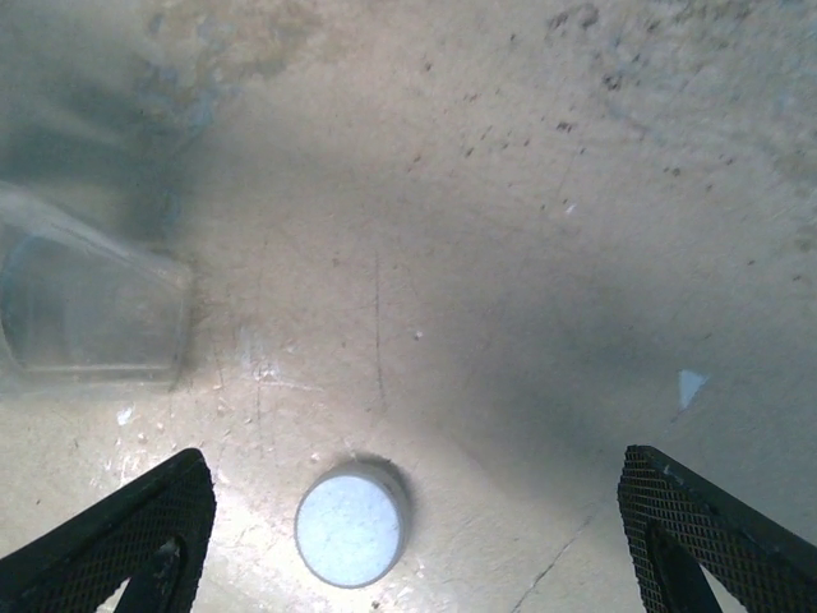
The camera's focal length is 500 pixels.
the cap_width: 4 cm.
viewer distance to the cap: 17 cm.
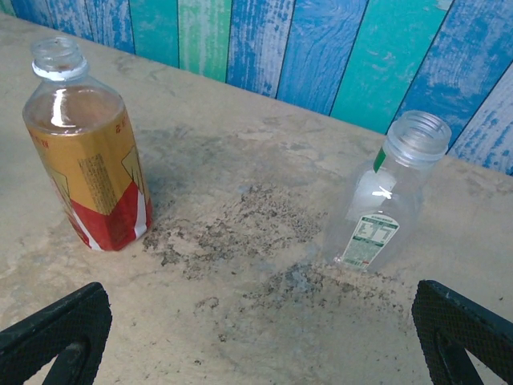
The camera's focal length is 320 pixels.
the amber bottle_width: 7 cm.
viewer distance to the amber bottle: 22 cm.
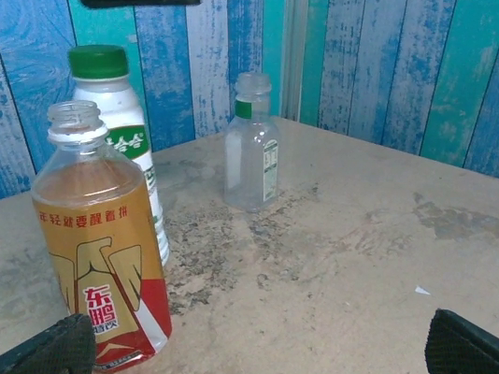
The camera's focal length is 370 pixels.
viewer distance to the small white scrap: 34 cm.
